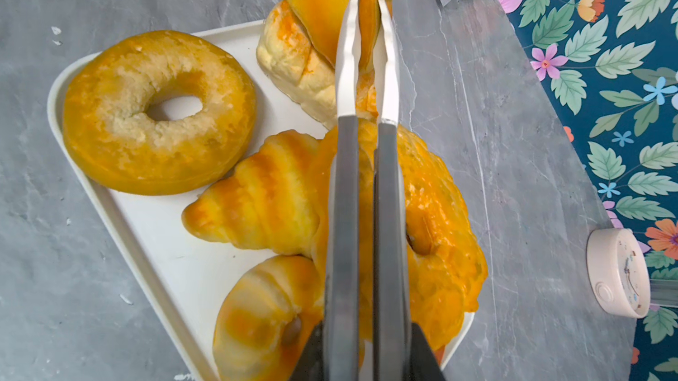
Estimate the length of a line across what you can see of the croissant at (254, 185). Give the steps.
Actual size ≈ 5.9 cm
Edge pixels: (245, 248), (260, 147)
Size in the image = √((260 − 245)² + (248 − 147)²) = 102 px
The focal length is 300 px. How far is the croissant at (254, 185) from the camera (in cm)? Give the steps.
Depth = focal length × actual size ÷ size in the image = 300 × 5.9 ÷ 102 = 17.4 cm
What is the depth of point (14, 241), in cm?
15.0
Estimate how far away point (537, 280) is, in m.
0.388
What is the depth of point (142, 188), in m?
0.158
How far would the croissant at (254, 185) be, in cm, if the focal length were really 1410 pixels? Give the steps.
Depth = focal length × actual size ÷ size in the image = 1410 × 5.9 ÷ 102 = 81.6 cm
